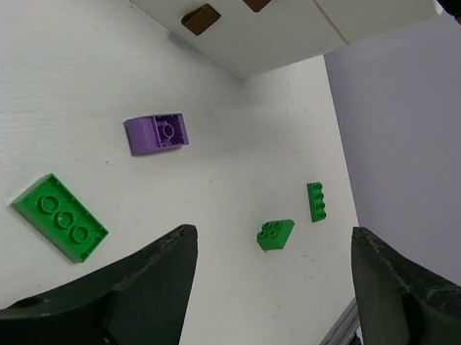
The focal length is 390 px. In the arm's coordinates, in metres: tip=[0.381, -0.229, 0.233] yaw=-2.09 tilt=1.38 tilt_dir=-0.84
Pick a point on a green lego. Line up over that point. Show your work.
Green lego: pixel (49, 206)
Where the gripper would land: (8, 267)
Error right in the picture ≈ 0.014 m
Error up in the picture ≈ 0.045 m
Picture right, in the arm's axes = (cos(yaw), sin(yaw)) = (cos(-2.09), sin(-2.09)) = (-0.496, -0.868)
Picture up, in the arm's axes = (-sin(yaw), cos(yaw)) = (0.868, -0.496)
Move = error right × picture right + error up × picture up = 0.014 × (-0.496, -0.868) + 0.045 × (0.868, -0.496) = (0.032, -0.034) m
New position = tip + move = (0.381, -0.229) + (0.032, -0.034) = (0.413, -0.263) m
Distance to move = √(0.032² + (-0.034)²) = 0.047 m
Lined up to begin with (within 0.02 m)? 0.047 ≥ 0.02, so no
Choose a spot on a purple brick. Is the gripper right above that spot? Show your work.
Purple brick: pixel (155, 133)
Where the gripper would land: (8, 267)
Error right in the picture ≈ 0.084 m
Error up in the picture ≈ 0.130 m
Picture right, in the arm's axes = (cos(yaw), sin(yaw)) = (cos(-2.09), sin(-2.09)) = (-0.496, -0.868)
Picture up, in the arm's axes = (-sin(yaw), cos(yaw)) = (0.868, -0.496)
Move = error right × picture right + error up × picture up = 0.084 × (-0.496, -0.868) + 0.130 × (0.868, -0.496) = (0.071, -0.137) m
New position = tip + move = (0.381, -0.229) + (0.071, -0.137) = (0.452, -0.366) m
Distance to move = √(0.071² + (-0.137)²) = 0.154 m
Lined up (within 0.02 m)? 0.154 ≥ 0.02, so no
